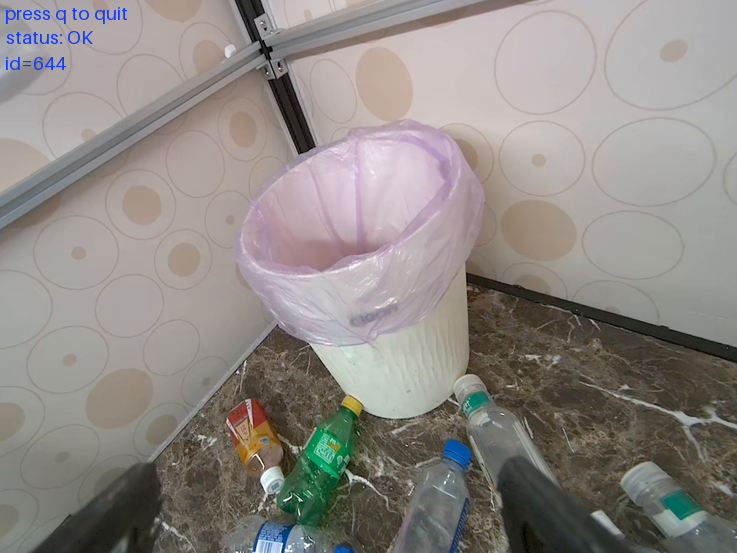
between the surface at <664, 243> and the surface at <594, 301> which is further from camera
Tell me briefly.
The surface at <594, 301> is deeper.
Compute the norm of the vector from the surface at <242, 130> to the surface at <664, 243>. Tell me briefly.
Best guess: 65.3 cm.
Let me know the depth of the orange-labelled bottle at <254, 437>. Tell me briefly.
Maybe 49.4 cm.
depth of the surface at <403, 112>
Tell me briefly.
Depth: 56.6 cm.
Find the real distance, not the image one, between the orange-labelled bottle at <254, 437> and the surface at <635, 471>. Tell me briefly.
Straight line: 44.6 cm.
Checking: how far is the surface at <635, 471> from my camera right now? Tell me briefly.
About 38.4 cm.
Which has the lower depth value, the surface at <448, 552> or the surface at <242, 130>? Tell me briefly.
The surface at <448, 552>, it seems.
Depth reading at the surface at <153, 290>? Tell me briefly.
That's 57.0 cm.
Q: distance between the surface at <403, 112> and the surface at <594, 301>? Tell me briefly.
~40.4 cm
